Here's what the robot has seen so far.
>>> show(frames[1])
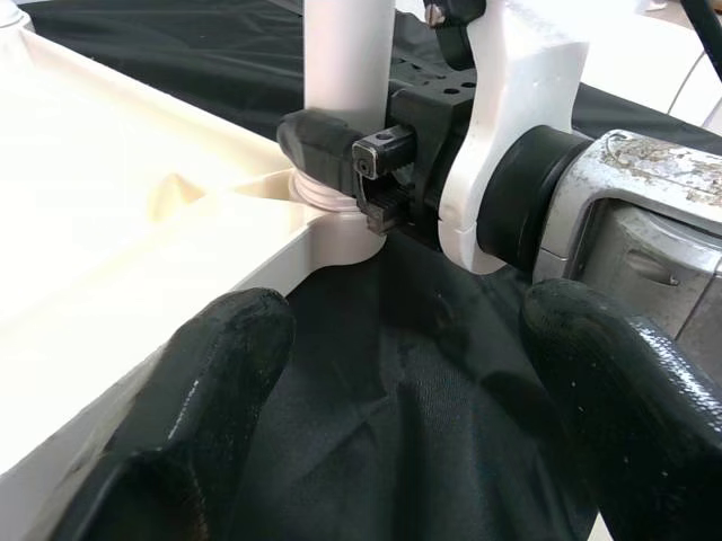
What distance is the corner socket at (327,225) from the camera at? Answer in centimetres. Along the camera's viewing axis, the corner socket at (327,225) is 20.0 cm out.
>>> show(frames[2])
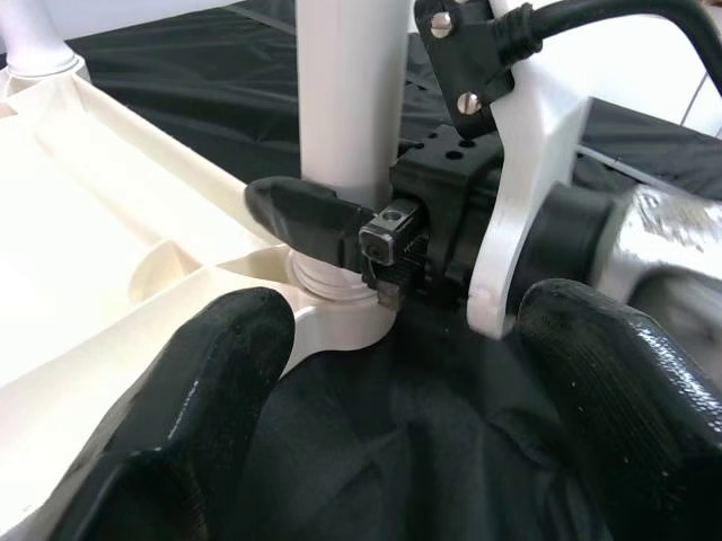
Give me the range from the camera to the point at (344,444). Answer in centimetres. In this image, the depth of the point at (344,444) is roughly 18.3 cm.
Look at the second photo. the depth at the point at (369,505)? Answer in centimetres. The point at (369,505) is at a depth of 16.6 cm.
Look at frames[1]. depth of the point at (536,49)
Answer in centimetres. Along the camera's viewing axis, the point at (536,49) is 11.9 cm out.
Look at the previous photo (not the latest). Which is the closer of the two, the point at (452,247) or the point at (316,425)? Depth-wise, of the point at (452,247) and the point at (316,425), the nearer is the point at (452,247).
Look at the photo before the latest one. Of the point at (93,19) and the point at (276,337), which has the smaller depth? The nearer to the camera, of the point at (93,19) and the point at (276,337), is the point at (276,337).
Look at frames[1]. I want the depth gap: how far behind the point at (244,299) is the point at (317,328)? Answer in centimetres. The camera's distance to the point at (317,328) is greater than its distance to the point at (244,299) by 11.6 cm.
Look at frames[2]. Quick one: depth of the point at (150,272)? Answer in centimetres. The distance from the camera to the point at (150,272) comes out to 21.9 cm.
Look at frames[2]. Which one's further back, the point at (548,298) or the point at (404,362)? Of the point at (548,298) and the point at (404,362), the one with the larger depth is the point at (404,362).
